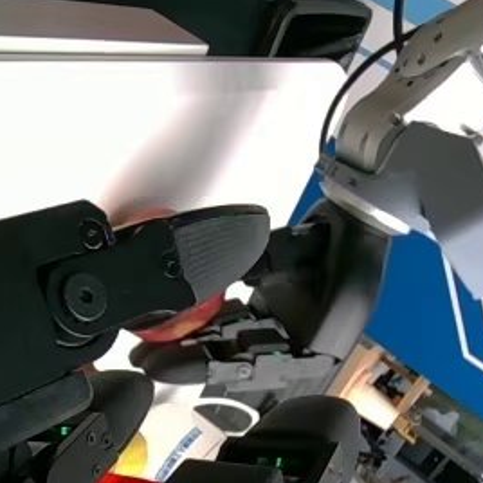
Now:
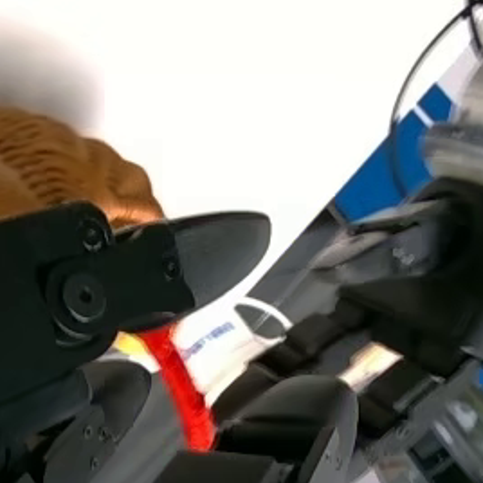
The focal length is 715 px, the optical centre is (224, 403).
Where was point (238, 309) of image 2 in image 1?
[208, 409]
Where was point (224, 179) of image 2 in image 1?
hidden
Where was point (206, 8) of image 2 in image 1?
[89, 167]
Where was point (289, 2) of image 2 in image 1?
[165, 135]
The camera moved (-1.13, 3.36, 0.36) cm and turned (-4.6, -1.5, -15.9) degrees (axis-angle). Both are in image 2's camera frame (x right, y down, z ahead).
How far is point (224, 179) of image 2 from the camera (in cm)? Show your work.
Same point in image 1: hidden, so can't triangulate
Depth ~ 54.4 cm
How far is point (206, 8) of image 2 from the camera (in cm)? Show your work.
Same point in image 1: (89, 167)
Lens distortion: too large to triangulate
Depth ~ 35.3 cm
